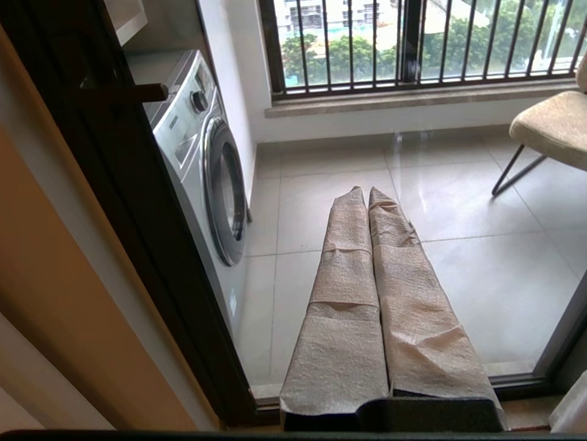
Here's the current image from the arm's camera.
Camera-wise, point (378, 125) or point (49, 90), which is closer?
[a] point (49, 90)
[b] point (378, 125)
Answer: [a] point (49, 90)
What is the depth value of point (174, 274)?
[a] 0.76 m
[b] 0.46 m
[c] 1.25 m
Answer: [a] 0.76 m
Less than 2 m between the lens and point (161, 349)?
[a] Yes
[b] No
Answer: [a] Yes
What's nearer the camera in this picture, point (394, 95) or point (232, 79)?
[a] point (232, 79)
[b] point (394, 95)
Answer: [a] point (232, 79)
